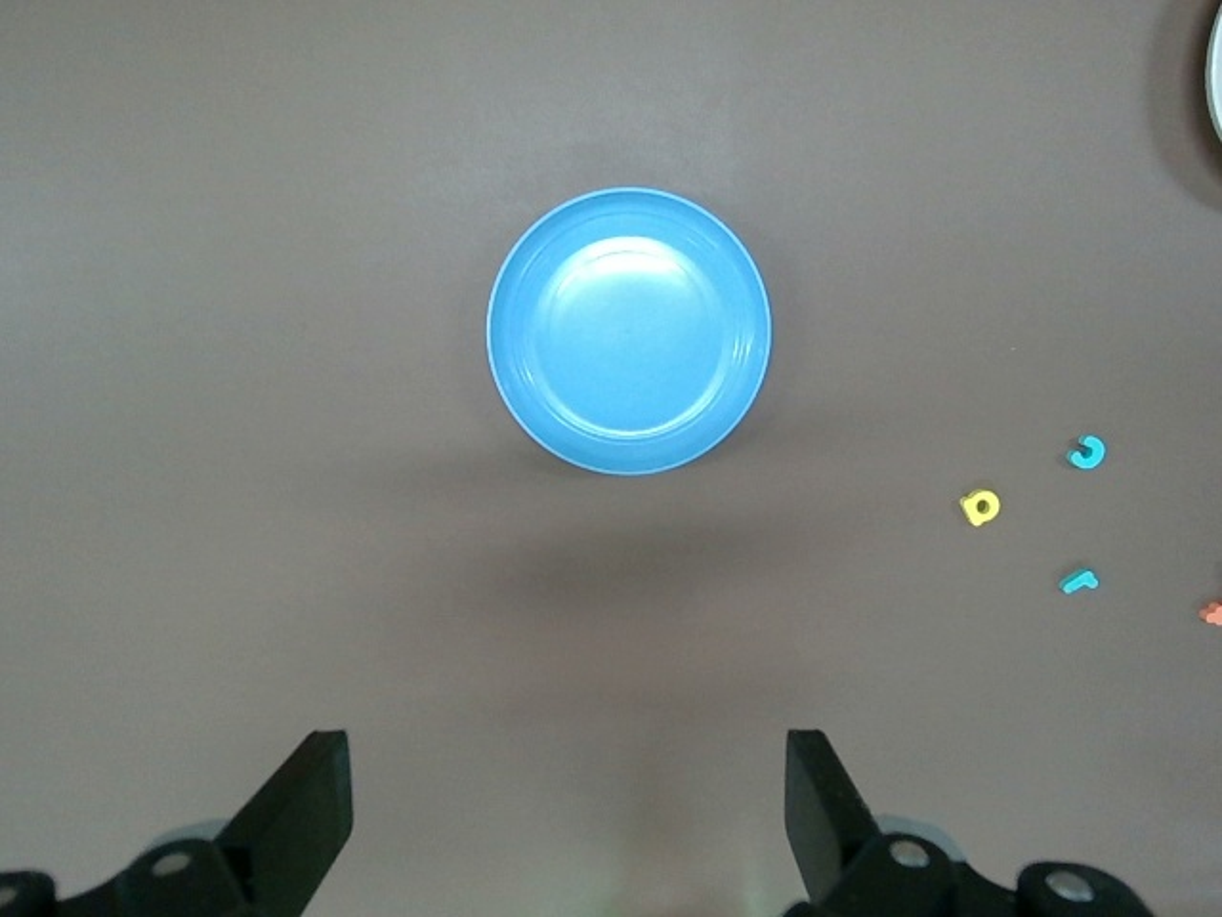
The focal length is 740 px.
Prompt: Hey, how wide's the blue plate near (631, 323)? Roughly is fine.
Response: 0.20 meters or so.

Prompt: Looking at this photo, what's the depth of the blue plate near (631, 323)? Roughly is fine.
Response: It's 0.53 meters away.

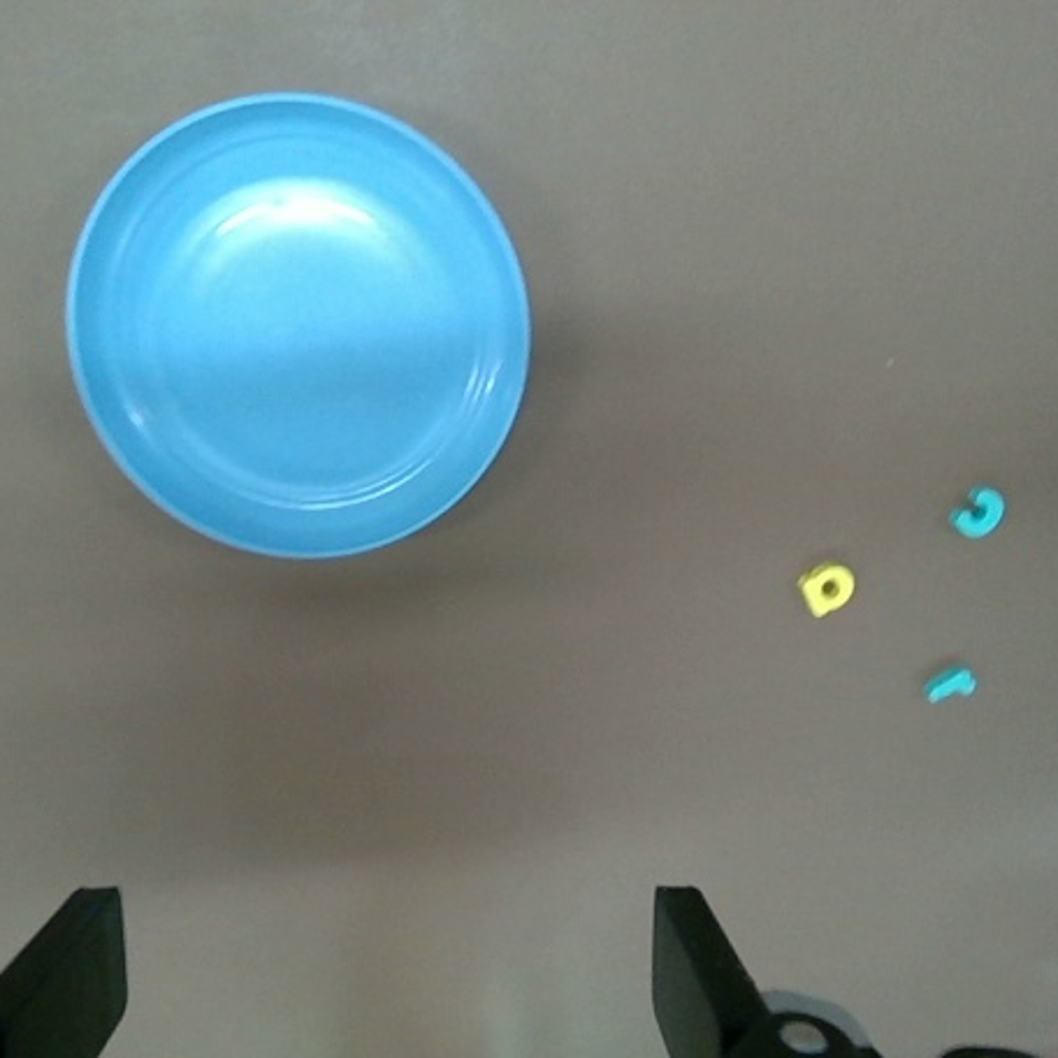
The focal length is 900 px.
Prompt: Looking at this photo, what's the depth of the blue plate? Roughly is fine.
Response: It's 0.40 meters away.

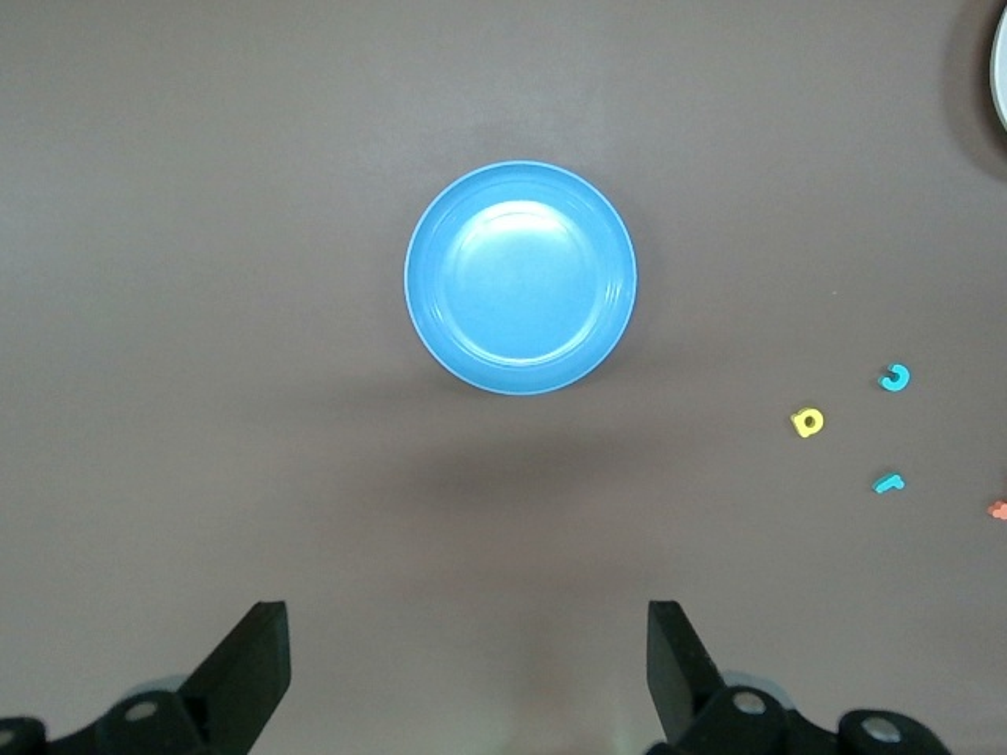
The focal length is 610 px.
Prompt: Looking at this photo, what's the depth of the blue plate? Roughly is fine.
Response: It's 0.53 meters away.

